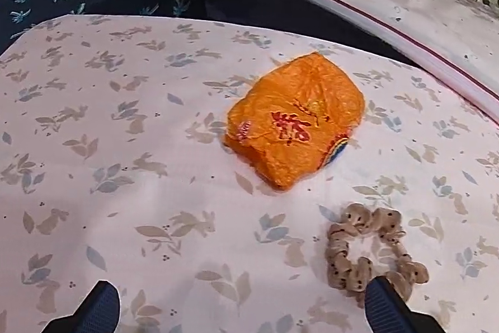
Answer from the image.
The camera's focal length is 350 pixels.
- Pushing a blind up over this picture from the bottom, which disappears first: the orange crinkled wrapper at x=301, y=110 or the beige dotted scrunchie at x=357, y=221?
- the beige dotted scrunchie
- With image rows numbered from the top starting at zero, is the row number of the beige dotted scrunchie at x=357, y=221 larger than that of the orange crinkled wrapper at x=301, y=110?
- yes
